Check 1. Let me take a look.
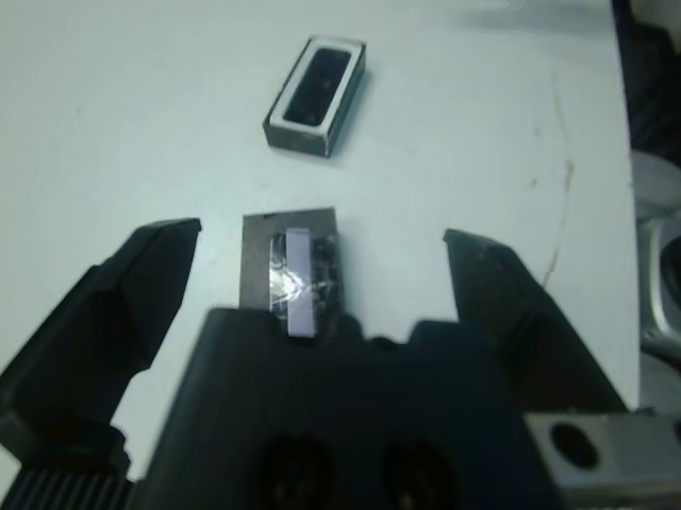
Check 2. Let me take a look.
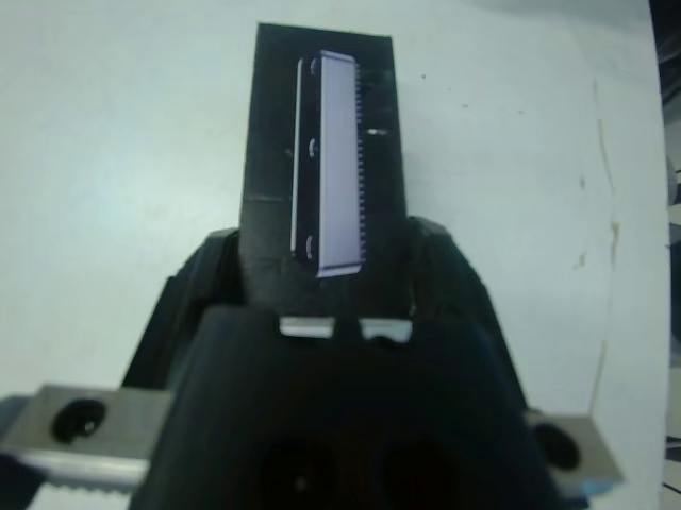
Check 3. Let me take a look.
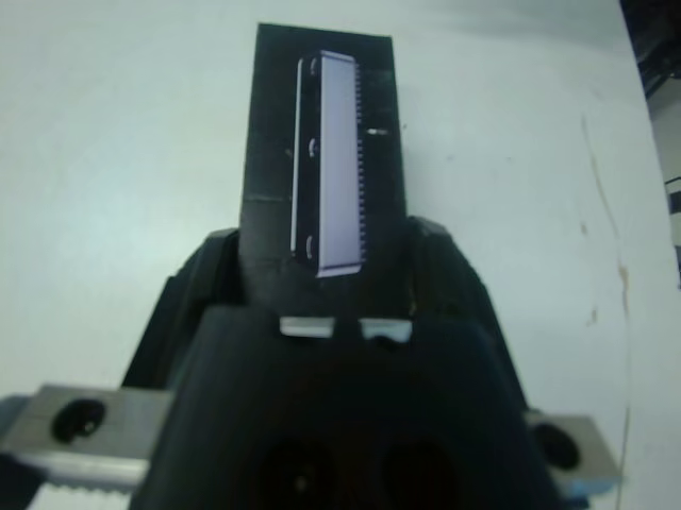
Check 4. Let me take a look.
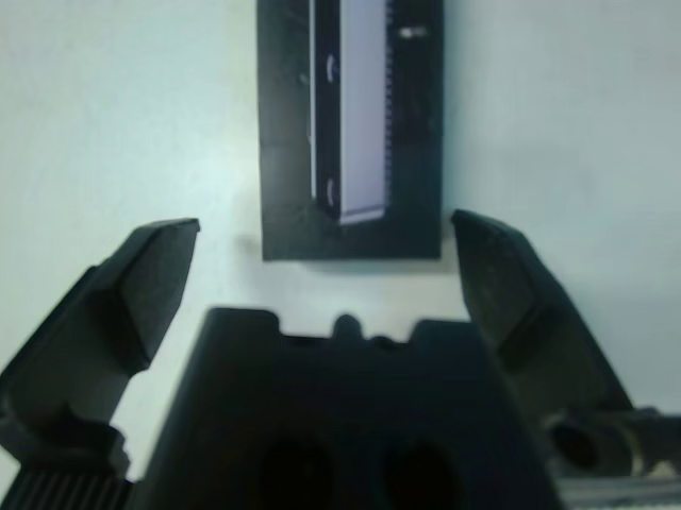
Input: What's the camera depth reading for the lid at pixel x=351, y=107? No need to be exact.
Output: Roughly 4 inches.
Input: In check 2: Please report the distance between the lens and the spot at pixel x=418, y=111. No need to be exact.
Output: Roughly 7 inches.
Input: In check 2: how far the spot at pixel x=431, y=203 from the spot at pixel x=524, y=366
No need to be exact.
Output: Roughly 4 inches.
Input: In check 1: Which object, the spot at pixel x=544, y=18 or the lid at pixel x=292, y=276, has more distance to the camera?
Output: The spot at pixel x=544, y=18.
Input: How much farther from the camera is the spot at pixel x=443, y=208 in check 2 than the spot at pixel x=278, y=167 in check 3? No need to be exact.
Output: 3 inches.
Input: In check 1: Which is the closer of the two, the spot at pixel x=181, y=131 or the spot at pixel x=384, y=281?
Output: The spot at pixel x=384, y=281.
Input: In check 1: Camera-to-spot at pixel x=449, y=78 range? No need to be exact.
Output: Roughly 10 inches.
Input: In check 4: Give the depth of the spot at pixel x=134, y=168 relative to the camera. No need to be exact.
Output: Roughly 5 inches.
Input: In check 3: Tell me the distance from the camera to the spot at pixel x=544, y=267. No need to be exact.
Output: Roughly 7 inches.
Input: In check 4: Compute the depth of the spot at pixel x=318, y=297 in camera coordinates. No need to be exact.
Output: Roughly 4 inches.
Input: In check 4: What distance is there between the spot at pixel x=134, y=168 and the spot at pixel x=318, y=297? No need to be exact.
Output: Roughly 4 inches.
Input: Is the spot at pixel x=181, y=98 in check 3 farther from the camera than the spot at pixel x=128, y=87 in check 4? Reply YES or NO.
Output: YES.
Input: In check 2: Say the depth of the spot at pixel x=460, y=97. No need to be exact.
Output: Roughly 8 inches.
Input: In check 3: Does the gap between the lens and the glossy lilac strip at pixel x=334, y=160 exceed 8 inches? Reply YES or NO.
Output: NO.
